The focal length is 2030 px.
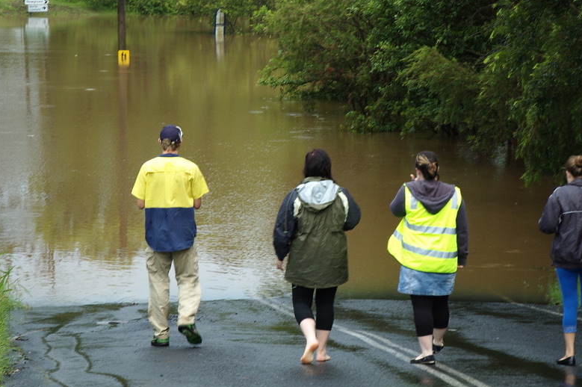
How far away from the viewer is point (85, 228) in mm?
27875

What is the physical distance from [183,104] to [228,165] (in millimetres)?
18044

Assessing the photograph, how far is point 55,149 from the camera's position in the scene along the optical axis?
134 ft

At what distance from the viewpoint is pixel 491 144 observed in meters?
37.1

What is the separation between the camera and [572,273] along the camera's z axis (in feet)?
45.6

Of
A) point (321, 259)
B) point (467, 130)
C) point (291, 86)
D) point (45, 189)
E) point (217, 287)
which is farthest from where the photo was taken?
point (291, 86)

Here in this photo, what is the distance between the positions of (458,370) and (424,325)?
1.28ft

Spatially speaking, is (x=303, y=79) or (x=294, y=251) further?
(x=303, y=79)

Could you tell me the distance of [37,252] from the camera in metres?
25.3

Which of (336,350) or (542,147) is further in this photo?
(542,147)

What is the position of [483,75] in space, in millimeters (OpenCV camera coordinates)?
(2869, -1762, 30167)

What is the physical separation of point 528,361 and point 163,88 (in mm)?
49392

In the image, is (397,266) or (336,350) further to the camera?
(397,266)

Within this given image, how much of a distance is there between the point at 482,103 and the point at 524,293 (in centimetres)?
1030

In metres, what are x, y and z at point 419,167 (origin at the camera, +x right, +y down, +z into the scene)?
(0.84, -0.17, 13.29)

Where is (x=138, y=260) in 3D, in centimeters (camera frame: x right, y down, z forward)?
(-184, 81, 2464)

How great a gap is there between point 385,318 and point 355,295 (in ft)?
10.6

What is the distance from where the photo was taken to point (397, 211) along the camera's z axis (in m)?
13.3

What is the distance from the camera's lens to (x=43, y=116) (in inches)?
1973

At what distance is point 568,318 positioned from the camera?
541 inches

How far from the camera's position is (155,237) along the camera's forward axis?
48.1 feet

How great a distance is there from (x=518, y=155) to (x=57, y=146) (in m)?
17.0

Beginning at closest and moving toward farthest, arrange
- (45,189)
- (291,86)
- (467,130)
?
(45,189) < (467,130) < (291,86)
